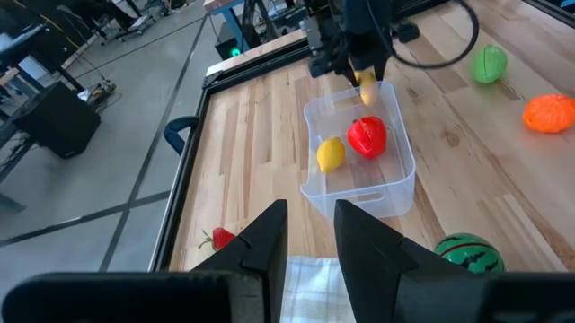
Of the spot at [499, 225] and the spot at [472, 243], the spot at [472, 243] is higher.
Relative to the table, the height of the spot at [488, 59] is 0.04 metres.
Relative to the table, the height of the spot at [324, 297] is 0.02 metres.
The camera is 0.36 metres above the table.
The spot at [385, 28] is 0.14 metres above the table.
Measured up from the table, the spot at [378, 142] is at 0.03 metres.
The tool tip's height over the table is 0.27 metres.
